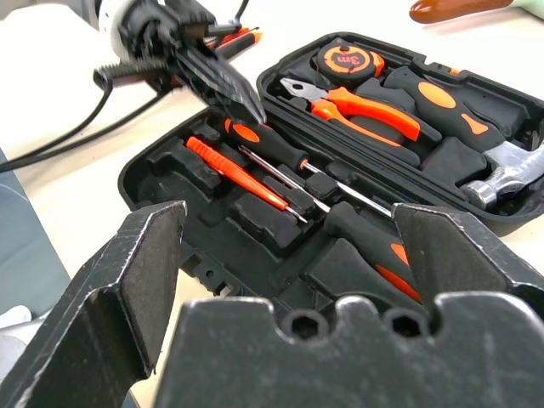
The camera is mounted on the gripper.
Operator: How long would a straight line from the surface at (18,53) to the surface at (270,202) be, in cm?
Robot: 45 centimeters or so.
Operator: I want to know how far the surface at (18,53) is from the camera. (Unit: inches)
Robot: About 18 inches from the camera.
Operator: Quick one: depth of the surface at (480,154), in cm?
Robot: I'd estimate 25 centimeters.
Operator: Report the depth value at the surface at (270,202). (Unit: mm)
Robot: The camera is 238 millimeters from the surface at (270,202).
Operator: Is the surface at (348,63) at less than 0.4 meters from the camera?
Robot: Yes.
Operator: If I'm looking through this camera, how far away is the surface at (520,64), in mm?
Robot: Around 343 millimeters.
